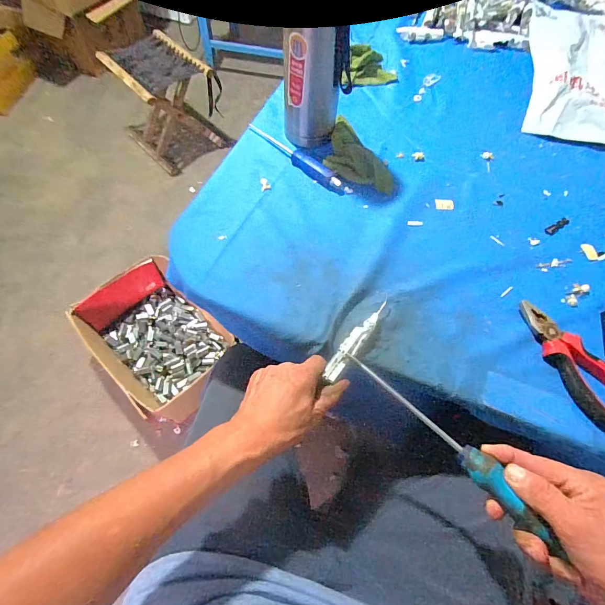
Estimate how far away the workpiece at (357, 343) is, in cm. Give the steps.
Edge pixels: (386, 300), (322, 383)
Real span across the view ≈ 11.7 cm
Span in the image = √((386 - 322)² + (383 - 300)²) = 105 px
Focal length ≈ 360 px
Depth = focal length × real span / span in the image = 360 × 11.7 / 105 = 40.1 cm
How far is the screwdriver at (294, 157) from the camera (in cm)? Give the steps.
Edge pixels: (251, 123), (345, 193)
Real span across the view ≈ 17.7 cm
Span in the image = √((345 - 251)² + (193 - 123)²) = 117 px
Depth = focal length × real span / span in the image = 360 × 17.7 / 117 = 54.5 cm
